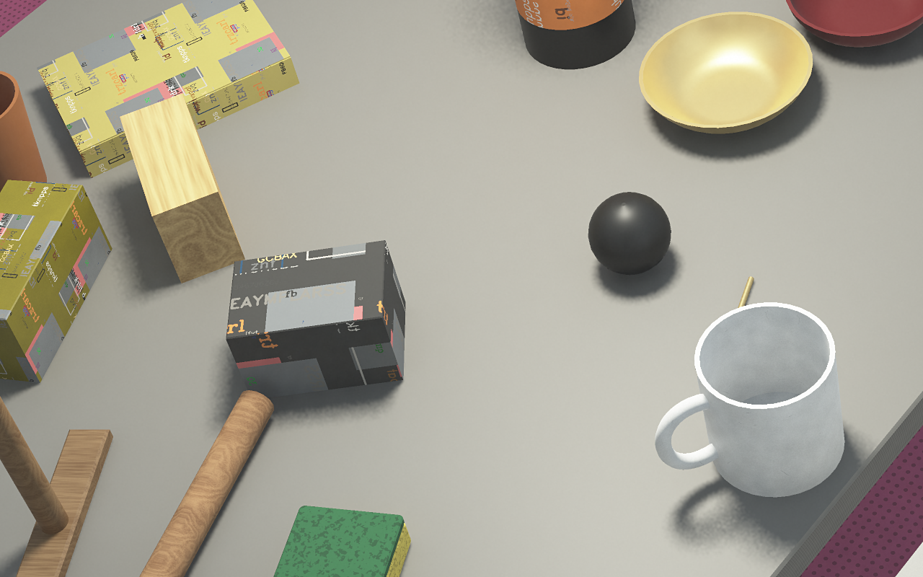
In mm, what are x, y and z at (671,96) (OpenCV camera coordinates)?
(156, -143, 1508)

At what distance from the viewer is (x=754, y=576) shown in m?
1.217

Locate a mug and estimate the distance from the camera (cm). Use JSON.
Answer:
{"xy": [763, 373], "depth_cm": 129.1}

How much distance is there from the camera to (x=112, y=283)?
59.23 inches

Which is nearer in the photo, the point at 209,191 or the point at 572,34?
the point at 209,191

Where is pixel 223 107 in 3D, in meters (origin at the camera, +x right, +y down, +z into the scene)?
(-0.188, -0.142, 1.603)

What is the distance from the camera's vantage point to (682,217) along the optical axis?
1433mm

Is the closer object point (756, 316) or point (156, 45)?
point (756, 316)

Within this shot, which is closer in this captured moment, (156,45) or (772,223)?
(772,223)

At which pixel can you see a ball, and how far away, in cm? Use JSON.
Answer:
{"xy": [629, 233], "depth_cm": 136.4}

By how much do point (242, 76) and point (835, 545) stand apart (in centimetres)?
82.4

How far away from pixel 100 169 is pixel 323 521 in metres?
0.440

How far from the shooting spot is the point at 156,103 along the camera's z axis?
152.5 cm

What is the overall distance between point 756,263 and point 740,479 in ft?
0.634

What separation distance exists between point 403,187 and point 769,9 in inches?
12.53

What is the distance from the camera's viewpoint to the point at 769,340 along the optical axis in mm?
1269

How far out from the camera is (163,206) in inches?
56.86

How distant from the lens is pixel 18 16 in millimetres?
2942

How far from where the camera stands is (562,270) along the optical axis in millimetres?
1421
